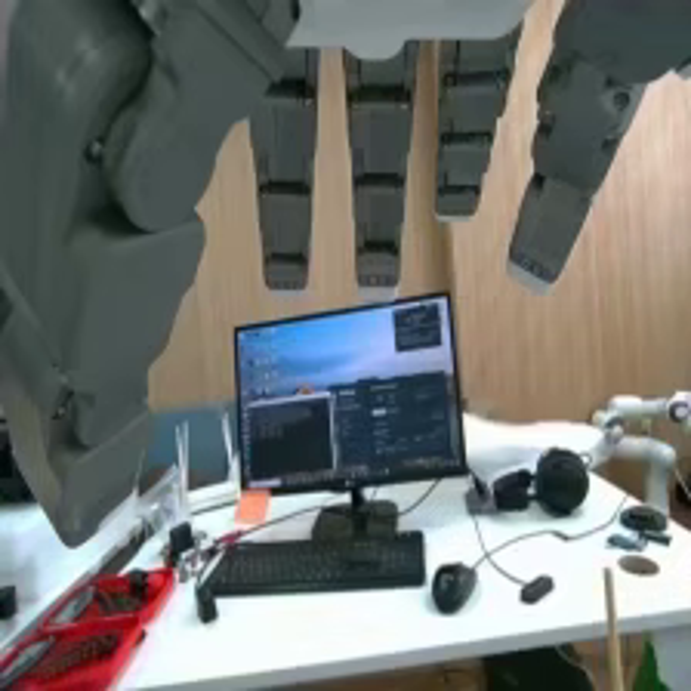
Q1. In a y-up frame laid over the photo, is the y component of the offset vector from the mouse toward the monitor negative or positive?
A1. positive

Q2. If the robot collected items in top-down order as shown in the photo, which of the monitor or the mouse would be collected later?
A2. the mouse

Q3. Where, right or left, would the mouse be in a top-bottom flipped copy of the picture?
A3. right

